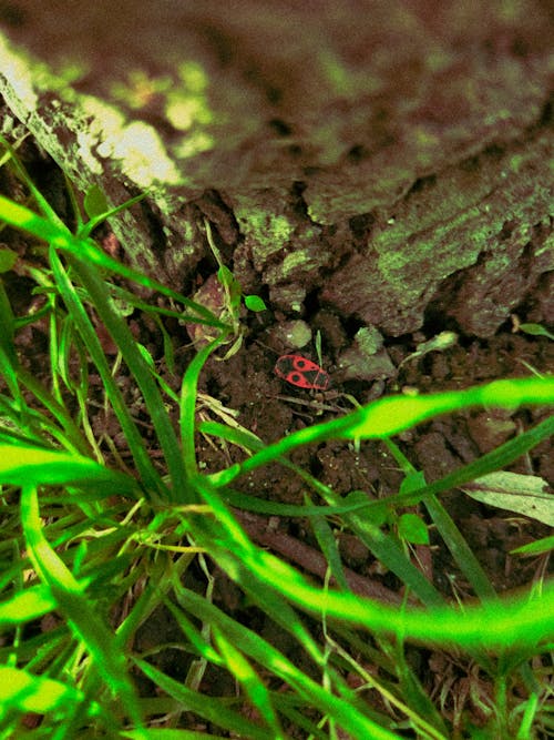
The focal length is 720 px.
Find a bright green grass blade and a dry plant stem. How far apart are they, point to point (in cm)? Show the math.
Bright green grass blade: pixel (109, 379), depth ≈ 10.7 cm
Dry plant stem: pixel (309, 558), depth ≈ 11.8 cm
Gap across the image ≈ 4.2 cm
Depth gap = 11.8 - 10.7 = 1.1 cm
Total distance = √(gap across the image² + depth gap²) = √(4.2² + 1.1²) = 4.3 cm
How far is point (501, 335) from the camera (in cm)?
13.8
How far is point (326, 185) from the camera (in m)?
0.107
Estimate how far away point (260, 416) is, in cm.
13.1
